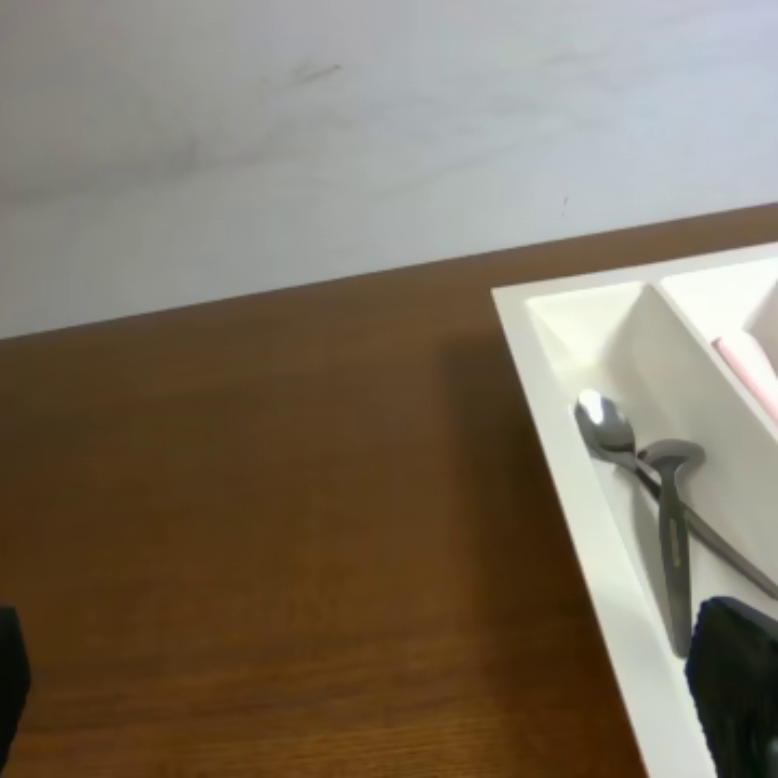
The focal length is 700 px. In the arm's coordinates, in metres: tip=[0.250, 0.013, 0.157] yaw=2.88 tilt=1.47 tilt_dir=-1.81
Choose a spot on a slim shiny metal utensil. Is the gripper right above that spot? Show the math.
Slim shiny metal utensil: at (604, 424)
Spot straight below the gripper: below the picture
Offset right in the picture ≈ 0.102 m
Offset up in the picture ≈ 0.249 m
Picture right, in the arm's axes = (cos(yaw), sin(yaw)) = (cos(2.88), sin(2.88)) = (-0.966, 0.259)
Picture up, in the arm's axes = (-sin(yaw), cos(yaw)) = (-0.259, -0.966)
Move = offset right · picture right + offset up · picture up = 0.102 · (-0.966, 0.259) + 0.249 · (-0.259, -0.966) = (-0.163, -0.214) m
Goal = tip + move = (0.250, 0.013) + (-0.163, -0.214) = (0.087, -0.201) m
Length of the move = √((-0.163)² + (-0.214)²) = 0.269 m
Lined up (within 0.02 m)? 0.269 ≥ 0.02, so no
